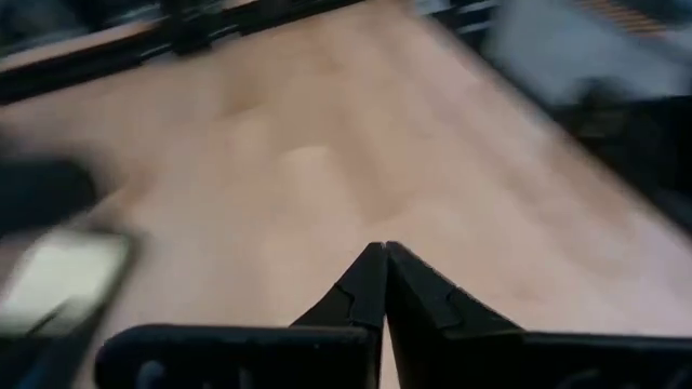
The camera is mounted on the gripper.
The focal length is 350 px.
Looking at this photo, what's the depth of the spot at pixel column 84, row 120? 18.4 inches.
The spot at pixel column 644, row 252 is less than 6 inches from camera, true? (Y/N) N.
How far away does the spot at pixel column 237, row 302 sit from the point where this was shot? 11.3 inches.
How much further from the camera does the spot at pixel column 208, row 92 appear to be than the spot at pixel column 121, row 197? 4.2 inches.
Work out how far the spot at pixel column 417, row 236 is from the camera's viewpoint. 12.1 inches.
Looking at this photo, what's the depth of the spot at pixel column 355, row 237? 12.4 inches.
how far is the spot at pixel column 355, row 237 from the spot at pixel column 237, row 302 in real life 4.4 inches.
